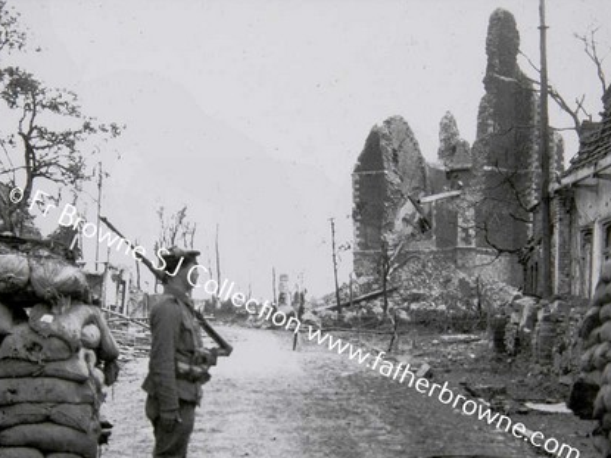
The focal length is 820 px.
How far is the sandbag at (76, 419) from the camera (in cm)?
539.8
